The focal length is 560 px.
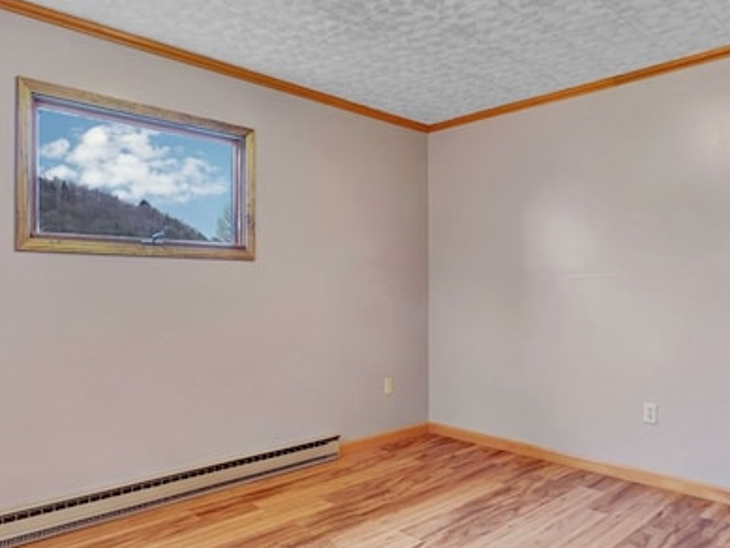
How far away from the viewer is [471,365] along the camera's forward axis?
4252mm

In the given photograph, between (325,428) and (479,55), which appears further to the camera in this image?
(325,428)

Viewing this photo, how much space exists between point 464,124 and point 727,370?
94.3 inches

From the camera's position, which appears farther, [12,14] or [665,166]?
[665,166]

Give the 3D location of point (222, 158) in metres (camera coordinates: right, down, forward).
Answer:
(-0.85, -0.68, 3.32)

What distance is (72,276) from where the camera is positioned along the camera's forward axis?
267 cm

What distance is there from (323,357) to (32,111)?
2.19 meters

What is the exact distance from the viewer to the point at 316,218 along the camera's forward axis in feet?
12.3

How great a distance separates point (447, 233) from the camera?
4.43m

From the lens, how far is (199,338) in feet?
10.3

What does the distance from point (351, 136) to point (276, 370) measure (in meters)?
1.73

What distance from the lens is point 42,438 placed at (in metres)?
2.56

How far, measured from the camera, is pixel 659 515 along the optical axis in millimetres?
2872

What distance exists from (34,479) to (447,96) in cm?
323

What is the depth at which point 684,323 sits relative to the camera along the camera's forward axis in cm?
323

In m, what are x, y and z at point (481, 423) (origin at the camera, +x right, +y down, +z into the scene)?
(0.86, 1.11, 4.17)

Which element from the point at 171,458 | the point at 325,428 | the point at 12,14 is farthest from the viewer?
the point at 325,428

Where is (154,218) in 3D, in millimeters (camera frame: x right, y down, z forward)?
(-1137, -299, 3014)

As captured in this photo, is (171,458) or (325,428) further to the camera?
(325,428)

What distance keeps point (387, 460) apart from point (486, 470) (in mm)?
655

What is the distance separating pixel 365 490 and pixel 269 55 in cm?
251

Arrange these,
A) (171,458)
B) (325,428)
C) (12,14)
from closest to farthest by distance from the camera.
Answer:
1. (12,14)
2. (171,458)
3. (325,428)

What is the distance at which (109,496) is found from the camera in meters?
2.73
